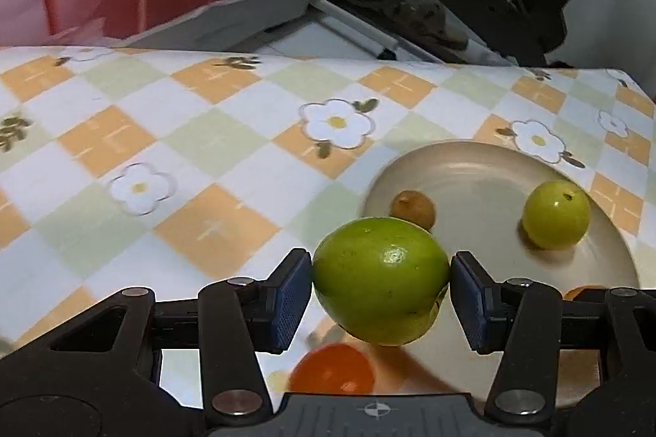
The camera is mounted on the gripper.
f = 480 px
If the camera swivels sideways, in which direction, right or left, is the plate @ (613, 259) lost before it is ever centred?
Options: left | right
left
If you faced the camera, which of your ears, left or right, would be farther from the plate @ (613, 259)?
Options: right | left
right
